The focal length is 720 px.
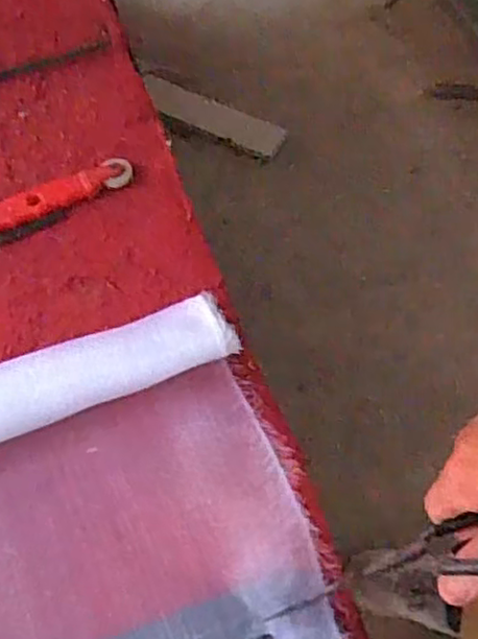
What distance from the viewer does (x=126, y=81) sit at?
77.0cm

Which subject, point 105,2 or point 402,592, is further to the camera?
point 105,2

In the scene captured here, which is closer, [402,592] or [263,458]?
[402,592]

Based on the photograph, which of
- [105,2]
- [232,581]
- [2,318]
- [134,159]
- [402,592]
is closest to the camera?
[402,592]

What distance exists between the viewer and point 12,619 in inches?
20.60

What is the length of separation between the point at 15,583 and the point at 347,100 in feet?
5.864

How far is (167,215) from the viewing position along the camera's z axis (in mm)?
699

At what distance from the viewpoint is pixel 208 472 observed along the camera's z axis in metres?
0.566

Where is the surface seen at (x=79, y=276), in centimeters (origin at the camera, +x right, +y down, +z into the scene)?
(-14.7, -4.0, 65.9)

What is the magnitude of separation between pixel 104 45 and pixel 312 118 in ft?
4.493

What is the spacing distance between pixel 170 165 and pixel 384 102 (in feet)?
4.825

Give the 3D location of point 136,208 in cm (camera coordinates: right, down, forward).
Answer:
(-10.0, -10.8, 69.2)

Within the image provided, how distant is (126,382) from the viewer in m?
0.572

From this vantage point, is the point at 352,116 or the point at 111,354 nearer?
the point at 111,354

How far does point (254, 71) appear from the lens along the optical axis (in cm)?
205.1

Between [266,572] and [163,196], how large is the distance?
0.366 m

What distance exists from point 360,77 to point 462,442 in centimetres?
176.6

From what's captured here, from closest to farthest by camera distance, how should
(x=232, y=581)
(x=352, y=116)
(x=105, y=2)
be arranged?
(x=232, y=581) < (x=105, y=2) < (x=352, y=116)

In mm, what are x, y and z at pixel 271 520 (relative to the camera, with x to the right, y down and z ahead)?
(24, 145, 531)

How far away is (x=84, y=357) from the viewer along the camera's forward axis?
568 mm

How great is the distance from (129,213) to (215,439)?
244mm

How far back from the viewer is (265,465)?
21.75 inches

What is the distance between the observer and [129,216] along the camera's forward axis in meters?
0.687
